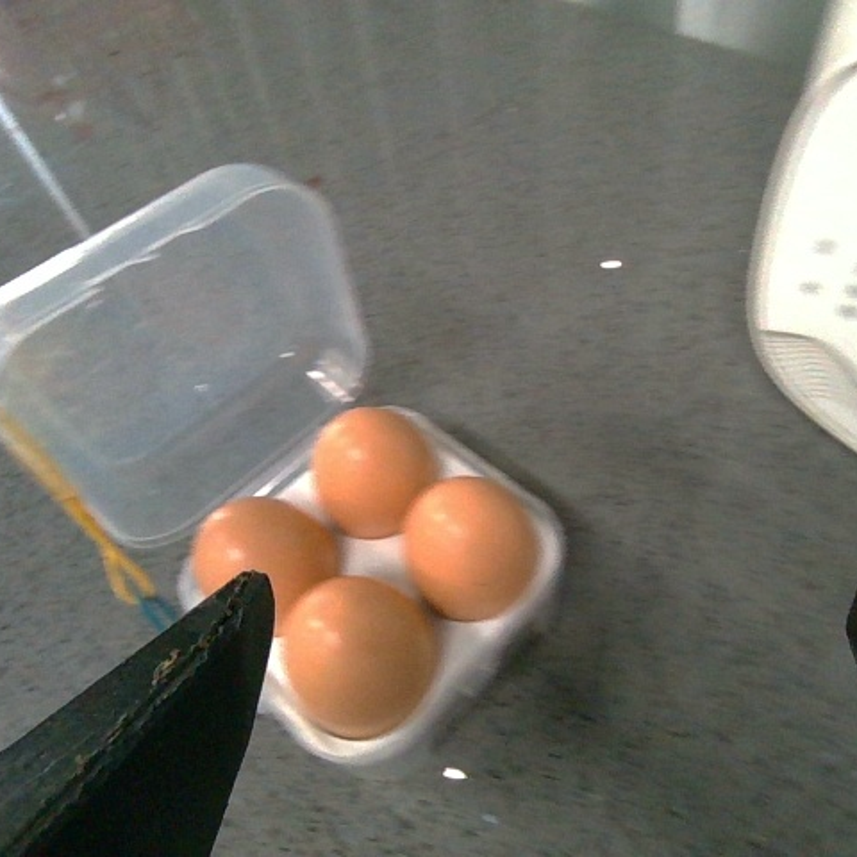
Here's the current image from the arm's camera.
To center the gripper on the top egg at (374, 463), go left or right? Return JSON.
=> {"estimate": "left"}
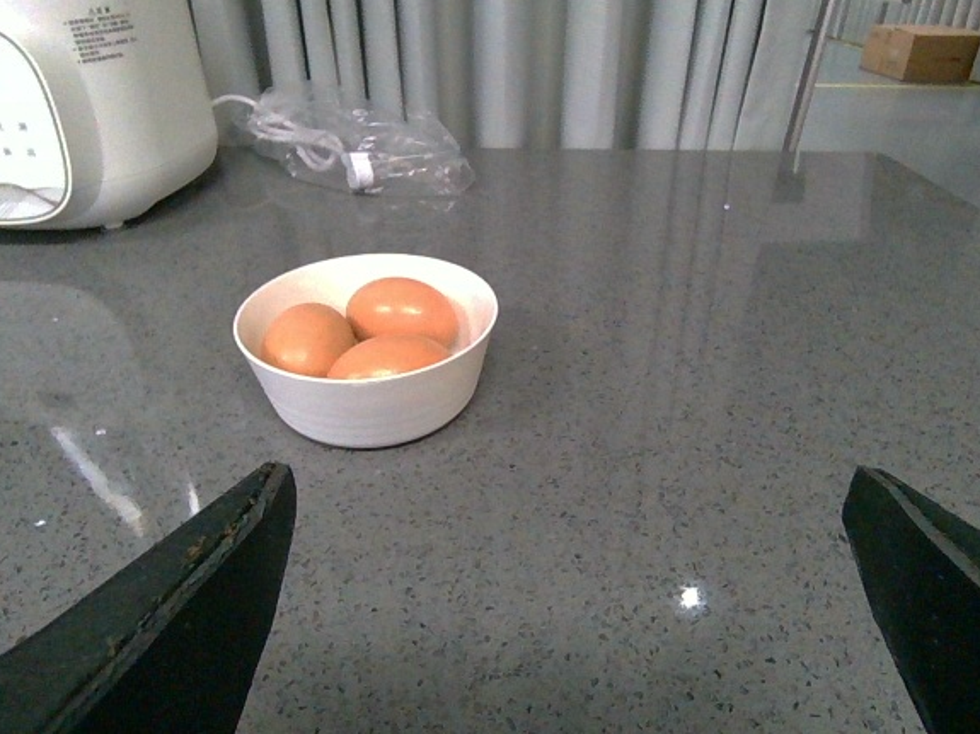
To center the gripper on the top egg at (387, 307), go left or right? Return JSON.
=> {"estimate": "left"}
